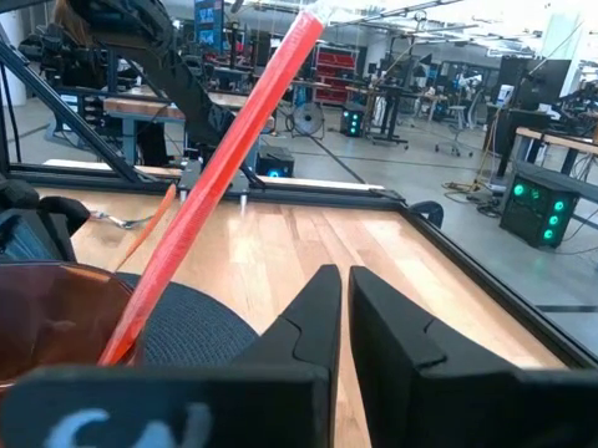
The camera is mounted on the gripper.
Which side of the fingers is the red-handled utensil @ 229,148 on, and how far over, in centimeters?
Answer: left: 2.8cm
